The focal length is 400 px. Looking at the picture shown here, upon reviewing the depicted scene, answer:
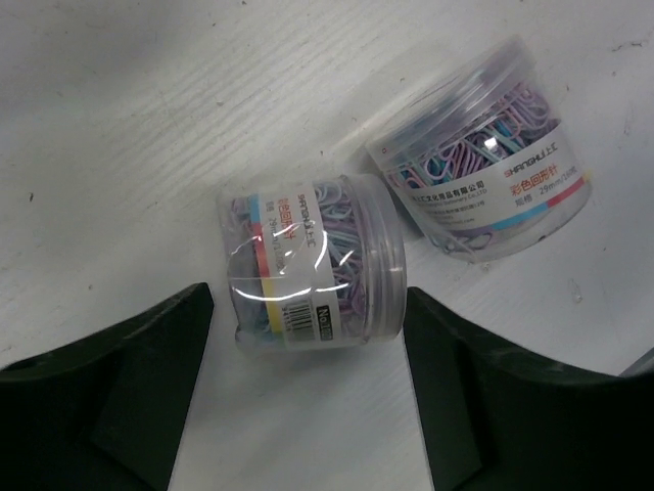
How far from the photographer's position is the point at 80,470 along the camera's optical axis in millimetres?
73

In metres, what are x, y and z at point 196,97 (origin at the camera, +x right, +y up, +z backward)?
(-0.047, 0.058, -0.152)

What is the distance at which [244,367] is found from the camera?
173 mm

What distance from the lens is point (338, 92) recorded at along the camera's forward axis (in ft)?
0.530

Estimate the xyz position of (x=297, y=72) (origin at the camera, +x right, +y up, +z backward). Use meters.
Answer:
(-0.008, 0.070, -0.157)

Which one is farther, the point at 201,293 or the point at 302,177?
the point at 302,177

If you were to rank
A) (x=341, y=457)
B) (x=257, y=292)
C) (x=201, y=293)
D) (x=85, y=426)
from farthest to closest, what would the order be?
(x=341, y=457) → (x=201, y=293) → (x=257, y=292) → (x=85, y=426)

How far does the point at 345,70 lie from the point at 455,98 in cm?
5.6

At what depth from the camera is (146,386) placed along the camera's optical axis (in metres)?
0.096

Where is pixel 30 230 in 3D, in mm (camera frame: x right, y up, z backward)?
(-109, 7, -149)

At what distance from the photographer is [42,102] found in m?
0.144

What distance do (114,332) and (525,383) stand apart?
89mm

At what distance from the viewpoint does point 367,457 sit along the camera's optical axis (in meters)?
0.191

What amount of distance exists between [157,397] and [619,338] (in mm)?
223

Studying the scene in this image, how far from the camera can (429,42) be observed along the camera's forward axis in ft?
0.540

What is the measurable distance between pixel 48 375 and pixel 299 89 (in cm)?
13.1

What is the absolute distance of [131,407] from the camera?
8.8 cm

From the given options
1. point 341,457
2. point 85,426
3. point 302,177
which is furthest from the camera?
point 341,457

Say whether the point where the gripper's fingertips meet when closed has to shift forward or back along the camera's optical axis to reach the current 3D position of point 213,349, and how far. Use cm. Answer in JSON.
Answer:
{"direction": "forward", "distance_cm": 2.0}

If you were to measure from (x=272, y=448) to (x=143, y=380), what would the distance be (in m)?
0.107

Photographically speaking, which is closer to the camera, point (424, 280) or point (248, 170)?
point (248, 170)

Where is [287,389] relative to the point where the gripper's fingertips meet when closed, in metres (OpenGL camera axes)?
(-0.009, -0.045, -0.028)

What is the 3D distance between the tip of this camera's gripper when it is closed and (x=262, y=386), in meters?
0.054

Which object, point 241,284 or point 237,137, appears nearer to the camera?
point 241,284

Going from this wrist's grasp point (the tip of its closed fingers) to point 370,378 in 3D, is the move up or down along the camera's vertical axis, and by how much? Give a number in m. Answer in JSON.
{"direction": "down", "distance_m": 0.043}

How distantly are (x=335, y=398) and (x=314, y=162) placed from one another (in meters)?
0.106

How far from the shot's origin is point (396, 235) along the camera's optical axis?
0.119 meters
